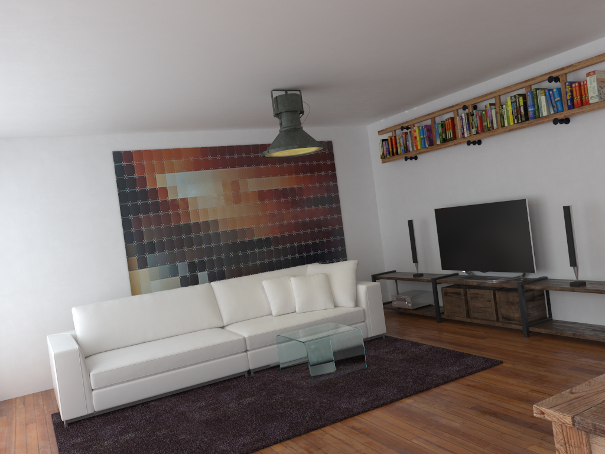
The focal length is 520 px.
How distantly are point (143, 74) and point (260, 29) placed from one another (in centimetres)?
105

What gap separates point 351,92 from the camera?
16.7ft

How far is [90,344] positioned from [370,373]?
2.42 meters

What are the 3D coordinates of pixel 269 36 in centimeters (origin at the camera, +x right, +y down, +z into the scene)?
(-21, -119, 326)

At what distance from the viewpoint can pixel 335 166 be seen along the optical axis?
22.6 feet

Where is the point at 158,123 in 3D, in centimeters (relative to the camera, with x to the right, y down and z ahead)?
(-147, -106, 537)

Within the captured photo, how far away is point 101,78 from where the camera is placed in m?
3.66

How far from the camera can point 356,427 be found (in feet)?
10.9

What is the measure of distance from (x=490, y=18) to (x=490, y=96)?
1803 millimetres

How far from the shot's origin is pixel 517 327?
4961 mm

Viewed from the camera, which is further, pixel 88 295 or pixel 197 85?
pixel 88 295

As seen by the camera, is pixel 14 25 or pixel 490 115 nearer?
pixel 14 25

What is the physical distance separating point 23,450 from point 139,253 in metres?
2.37

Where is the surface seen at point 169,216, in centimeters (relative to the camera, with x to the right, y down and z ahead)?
(-148, -12, 583)

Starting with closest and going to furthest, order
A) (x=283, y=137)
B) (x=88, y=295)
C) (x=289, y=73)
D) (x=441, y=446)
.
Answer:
(x=441, y=446), (x=289, y=73), (x=283, y=137), (x=88, y=295)

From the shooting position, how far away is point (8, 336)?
505cm

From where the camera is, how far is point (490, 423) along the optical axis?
312 centimetres

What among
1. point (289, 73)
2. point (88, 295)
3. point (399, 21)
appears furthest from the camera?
point (88, 295)

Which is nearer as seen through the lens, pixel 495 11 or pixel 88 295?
pixel 495 11

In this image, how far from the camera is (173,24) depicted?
2886mm

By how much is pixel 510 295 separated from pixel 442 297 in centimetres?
88

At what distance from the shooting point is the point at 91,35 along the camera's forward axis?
2886mm

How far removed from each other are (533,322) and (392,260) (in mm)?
2392
